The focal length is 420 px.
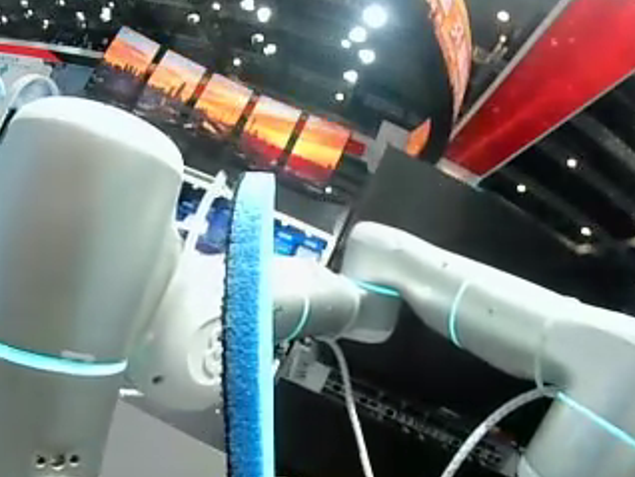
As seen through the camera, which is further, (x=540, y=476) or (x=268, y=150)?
(x=268, y=150)

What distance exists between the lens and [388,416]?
2.288 meters

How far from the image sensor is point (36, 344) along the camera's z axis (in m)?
0.138

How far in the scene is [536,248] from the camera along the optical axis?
7.767ft

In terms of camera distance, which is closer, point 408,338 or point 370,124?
point 408,338

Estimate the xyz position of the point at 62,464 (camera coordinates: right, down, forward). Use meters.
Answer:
(-0.115, 0.097, 0.145)

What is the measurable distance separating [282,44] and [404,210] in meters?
4.441

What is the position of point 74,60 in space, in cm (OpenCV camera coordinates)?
(-393.9, -327.0, 592.7)

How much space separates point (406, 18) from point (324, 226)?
3.126 meters

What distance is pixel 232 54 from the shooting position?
6236 mm

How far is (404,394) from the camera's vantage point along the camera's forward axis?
2.350m

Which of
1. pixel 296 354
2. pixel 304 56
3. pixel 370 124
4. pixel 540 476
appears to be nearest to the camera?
pixel 540 476

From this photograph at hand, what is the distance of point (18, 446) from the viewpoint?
0.129 m

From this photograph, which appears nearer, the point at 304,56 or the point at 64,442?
the point at 64,442

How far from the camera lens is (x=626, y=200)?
4650mm

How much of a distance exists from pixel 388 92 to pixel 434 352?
4.462 metres

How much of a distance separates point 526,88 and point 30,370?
189.29 inches

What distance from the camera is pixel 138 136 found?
0.166 meters

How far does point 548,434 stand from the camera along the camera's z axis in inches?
11.70

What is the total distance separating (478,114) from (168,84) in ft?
14.780

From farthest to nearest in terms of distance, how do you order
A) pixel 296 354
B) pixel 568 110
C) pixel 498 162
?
1. pixel 498 162
2. pixel 568 110
3. pixel 296 354

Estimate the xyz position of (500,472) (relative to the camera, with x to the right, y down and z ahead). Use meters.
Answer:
(1.189, 1.383, 2.172)

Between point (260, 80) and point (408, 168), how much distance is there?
463.9 cm
